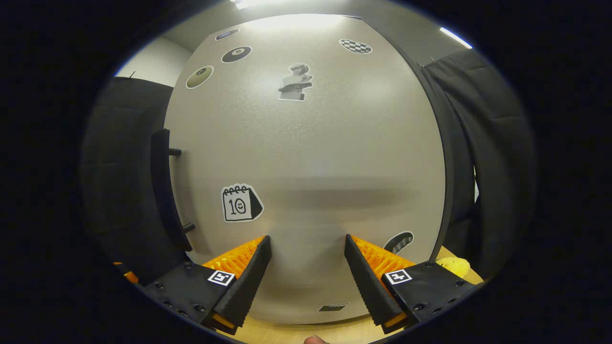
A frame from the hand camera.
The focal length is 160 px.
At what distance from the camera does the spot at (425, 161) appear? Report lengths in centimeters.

15.0 cm

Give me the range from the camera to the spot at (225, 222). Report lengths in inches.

5.4 in

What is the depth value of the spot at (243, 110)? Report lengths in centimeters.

14.1 cm

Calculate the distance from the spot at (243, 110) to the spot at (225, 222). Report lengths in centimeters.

13.8 cm

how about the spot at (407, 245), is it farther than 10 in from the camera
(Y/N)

N

